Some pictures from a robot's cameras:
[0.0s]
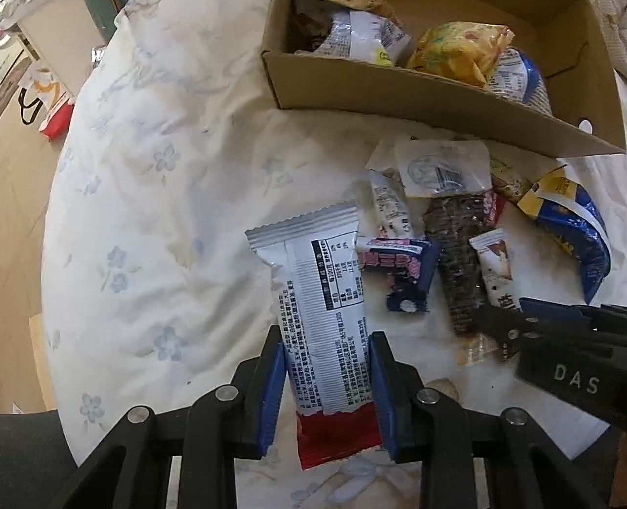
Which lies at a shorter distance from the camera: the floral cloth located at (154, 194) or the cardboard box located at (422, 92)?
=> the cardboard box
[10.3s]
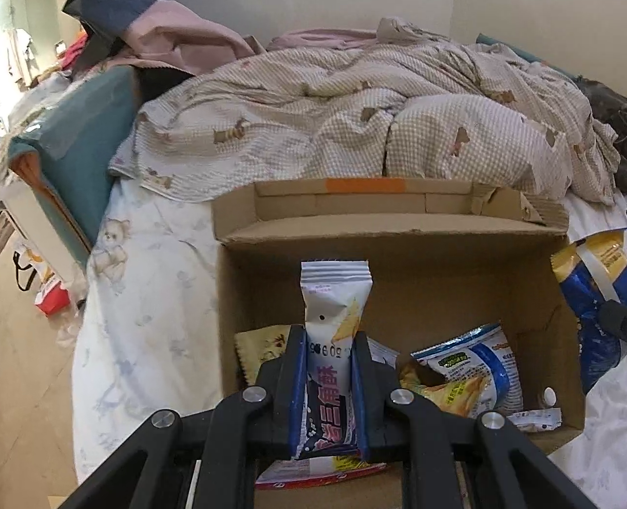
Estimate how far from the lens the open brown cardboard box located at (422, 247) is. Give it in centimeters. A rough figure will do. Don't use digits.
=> twenty-one centimetres
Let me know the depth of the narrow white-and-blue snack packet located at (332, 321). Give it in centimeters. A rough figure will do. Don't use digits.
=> eleven centimetres
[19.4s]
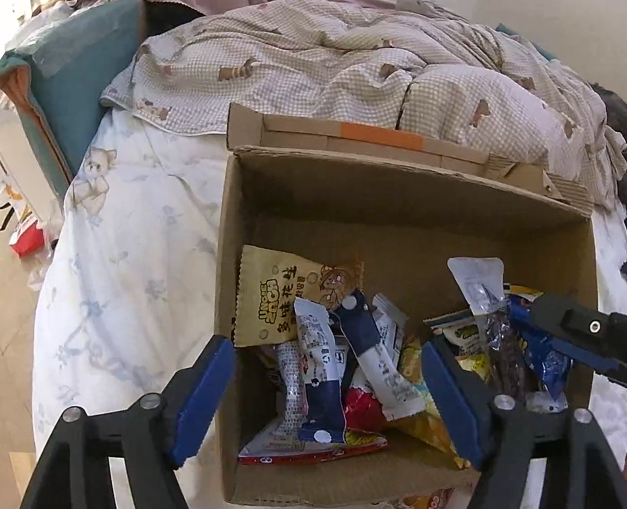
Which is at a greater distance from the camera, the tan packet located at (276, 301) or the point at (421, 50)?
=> the point at (421, 50)
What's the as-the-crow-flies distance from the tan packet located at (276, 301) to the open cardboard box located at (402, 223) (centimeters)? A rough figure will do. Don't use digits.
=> thirteen centimetres
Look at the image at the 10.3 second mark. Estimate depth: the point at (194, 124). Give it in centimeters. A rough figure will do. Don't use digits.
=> fifty-two centimetres
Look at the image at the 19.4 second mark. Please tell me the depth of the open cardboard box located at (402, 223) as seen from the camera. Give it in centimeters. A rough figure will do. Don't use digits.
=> twenty-four centimetres
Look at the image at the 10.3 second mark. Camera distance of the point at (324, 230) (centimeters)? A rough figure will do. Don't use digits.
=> nineteen centimetres
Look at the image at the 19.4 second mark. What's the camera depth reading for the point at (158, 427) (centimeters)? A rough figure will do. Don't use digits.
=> six centimetres
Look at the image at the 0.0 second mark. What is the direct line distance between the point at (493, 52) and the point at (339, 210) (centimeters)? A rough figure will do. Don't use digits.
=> seventeen centimetres
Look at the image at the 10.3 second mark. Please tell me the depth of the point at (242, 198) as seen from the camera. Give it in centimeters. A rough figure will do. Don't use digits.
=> twenty-seven centimetres
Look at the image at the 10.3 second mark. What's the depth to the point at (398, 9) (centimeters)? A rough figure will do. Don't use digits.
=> one hundred fifteen centimetres
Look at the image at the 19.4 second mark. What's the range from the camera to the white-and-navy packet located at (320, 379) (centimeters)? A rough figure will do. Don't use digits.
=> sixteen centimetres
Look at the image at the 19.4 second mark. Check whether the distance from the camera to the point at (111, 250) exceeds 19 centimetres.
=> yep
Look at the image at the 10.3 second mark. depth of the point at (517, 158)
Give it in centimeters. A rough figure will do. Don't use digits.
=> thirty-five centimetres
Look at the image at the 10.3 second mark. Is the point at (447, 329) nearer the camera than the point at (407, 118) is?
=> yep
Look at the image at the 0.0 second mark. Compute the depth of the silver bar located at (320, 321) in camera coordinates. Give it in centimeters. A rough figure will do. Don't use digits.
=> eleven centimetres
